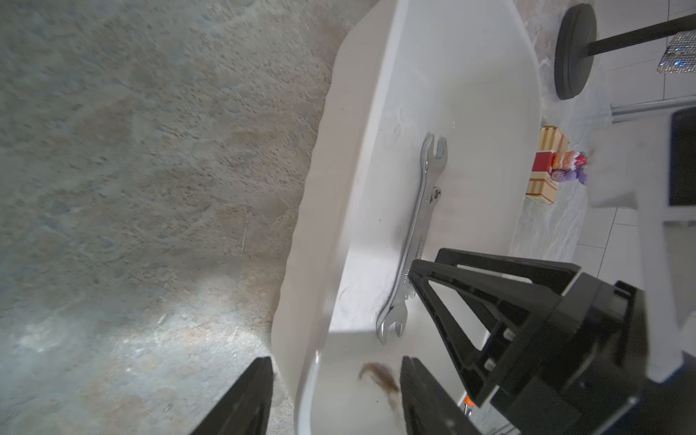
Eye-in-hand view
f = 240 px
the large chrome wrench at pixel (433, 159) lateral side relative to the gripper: right
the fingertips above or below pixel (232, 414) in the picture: above
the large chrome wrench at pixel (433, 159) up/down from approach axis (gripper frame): 1.8 inches up
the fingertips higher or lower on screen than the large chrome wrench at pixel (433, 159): lower
